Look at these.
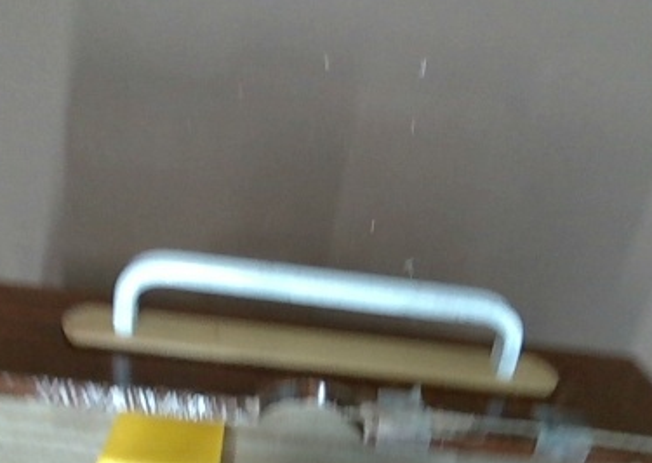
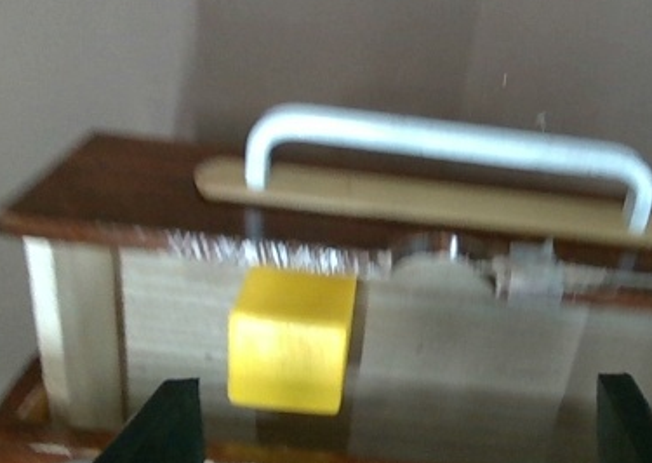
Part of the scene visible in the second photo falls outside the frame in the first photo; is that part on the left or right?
left

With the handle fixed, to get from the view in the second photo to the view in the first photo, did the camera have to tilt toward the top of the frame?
yes

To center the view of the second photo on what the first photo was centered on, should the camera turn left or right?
right

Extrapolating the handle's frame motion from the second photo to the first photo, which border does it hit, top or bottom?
bottom

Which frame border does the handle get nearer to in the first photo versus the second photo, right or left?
left

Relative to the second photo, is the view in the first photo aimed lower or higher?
higher

